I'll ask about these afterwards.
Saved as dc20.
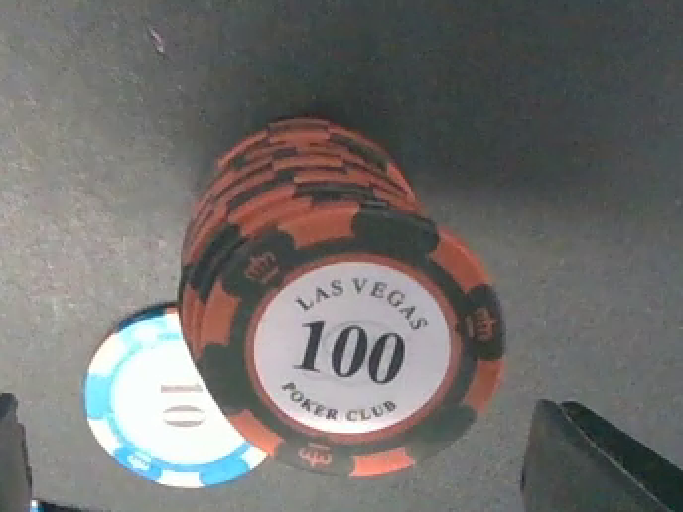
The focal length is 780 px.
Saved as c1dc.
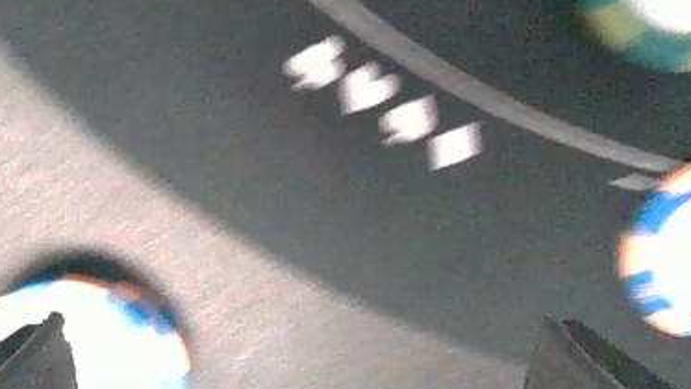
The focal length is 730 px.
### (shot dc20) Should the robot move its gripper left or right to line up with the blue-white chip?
left

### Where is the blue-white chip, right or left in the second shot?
left

